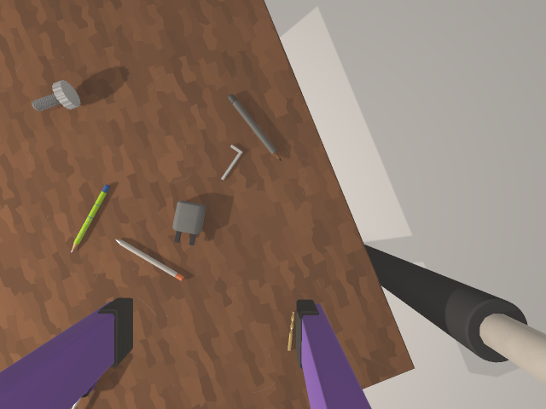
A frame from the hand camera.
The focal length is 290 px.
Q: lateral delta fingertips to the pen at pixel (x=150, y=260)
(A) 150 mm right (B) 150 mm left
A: B
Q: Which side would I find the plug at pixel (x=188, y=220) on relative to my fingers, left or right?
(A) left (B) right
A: A
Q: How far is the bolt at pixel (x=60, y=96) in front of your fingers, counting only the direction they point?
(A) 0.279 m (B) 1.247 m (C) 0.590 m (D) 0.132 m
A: A
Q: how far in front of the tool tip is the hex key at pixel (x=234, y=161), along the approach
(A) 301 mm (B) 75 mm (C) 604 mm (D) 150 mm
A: A
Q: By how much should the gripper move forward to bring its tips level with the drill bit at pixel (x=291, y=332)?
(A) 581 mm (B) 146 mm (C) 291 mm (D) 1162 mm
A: C
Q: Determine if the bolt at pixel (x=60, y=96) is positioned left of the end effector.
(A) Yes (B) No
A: A
